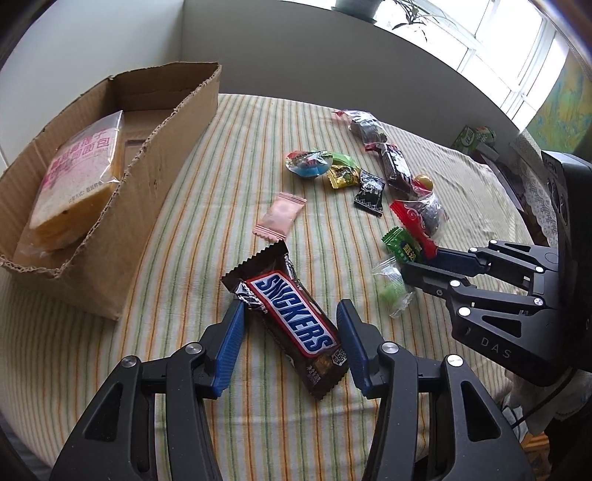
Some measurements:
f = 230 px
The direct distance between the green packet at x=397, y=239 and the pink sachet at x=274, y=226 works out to 9.7 cm.
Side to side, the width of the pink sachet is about 2.0 cm.
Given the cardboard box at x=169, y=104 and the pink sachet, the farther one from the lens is the cardboard box.
